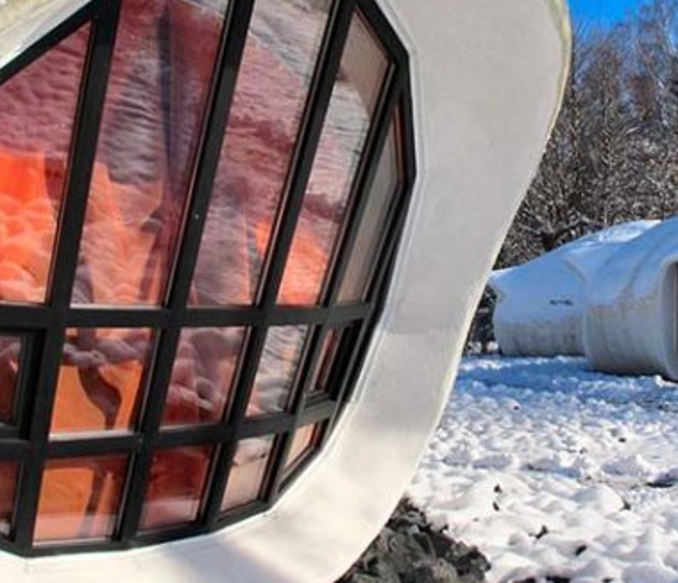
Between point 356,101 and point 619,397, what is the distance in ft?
22.9

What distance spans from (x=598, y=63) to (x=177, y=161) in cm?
2825

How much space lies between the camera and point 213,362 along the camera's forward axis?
2.36 meters

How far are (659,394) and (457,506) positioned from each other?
603 cm

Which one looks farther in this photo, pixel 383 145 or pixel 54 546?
pixel 383 145

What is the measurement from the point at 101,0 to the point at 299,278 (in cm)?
96

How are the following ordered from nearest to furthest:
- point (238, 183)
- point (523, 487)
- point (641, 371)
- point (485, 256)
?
point (238, 183)
point (485, 256)
point (523, 487)
point (641, 371)

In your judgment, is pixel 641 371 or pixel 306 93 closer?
pixel 306 93

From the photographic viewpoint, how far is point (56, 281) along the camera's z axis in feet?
6.46

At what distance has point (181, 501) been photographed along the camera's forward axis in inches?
95.2

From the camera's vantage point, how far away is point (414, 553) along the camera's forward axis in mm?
2953

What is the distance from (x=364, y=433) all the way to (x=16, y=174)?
144cm

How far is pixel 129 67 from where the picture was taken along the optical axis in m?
1.97

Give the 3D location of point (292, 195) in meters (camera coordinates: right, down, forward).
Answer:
(-0.12, -0.25, 2.33)

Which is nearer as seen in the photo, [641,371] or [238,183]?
[238,183]

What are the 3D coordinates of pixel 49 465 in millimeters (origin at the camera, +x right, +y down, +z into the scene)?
(-689, 414, 2109)

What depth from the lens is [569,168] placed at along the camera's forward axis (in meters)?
23.6

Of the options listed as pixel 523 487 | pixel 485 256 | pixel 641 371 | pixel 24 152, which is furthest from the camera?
pixel 641 371

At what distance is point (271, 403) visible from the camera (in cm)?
259

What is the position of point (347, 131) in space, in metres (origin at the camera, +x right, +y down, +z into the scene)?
(0.02, -0.44, 2.47)

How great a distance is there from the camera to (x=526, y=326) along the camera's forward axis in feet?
48.1

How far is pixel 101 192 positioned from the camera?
6.64 ft

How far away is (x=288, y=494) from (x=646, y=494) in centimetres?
233
